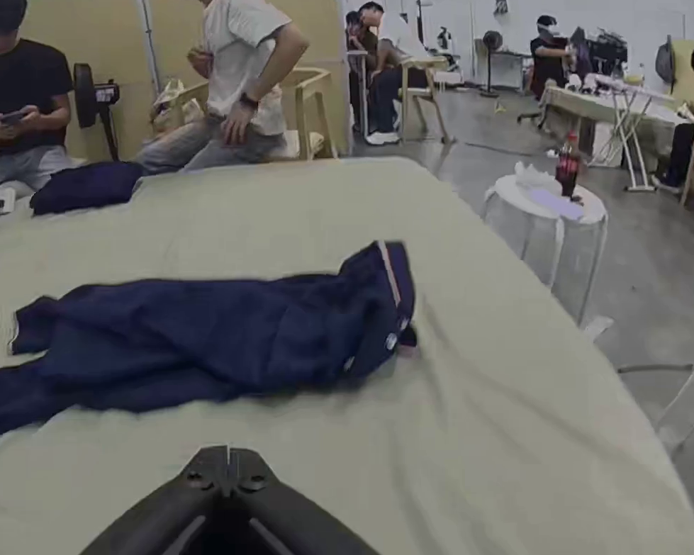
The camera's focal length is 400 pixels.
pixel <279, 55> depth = 1083 millimeters.
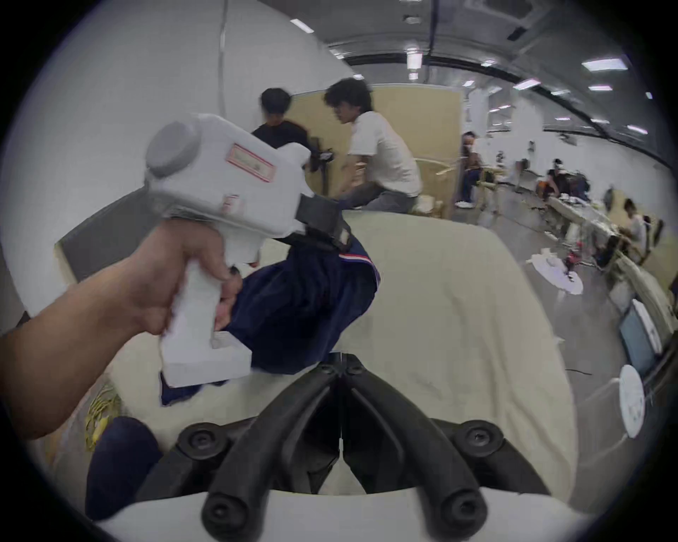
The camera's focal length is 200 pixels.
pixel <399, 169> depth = 1026 millimeters.
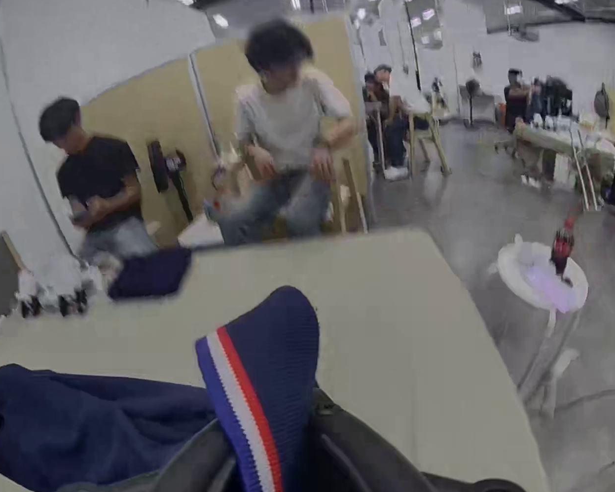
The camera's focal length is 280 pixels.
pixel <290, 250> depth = 937 millimeters.
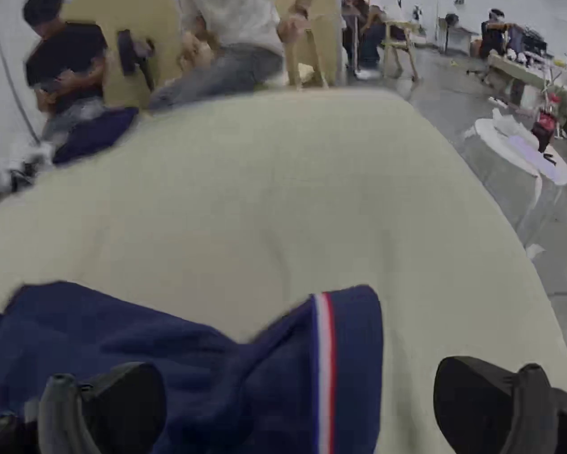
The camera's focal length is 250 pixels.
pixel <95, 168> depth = 501 millimeters.
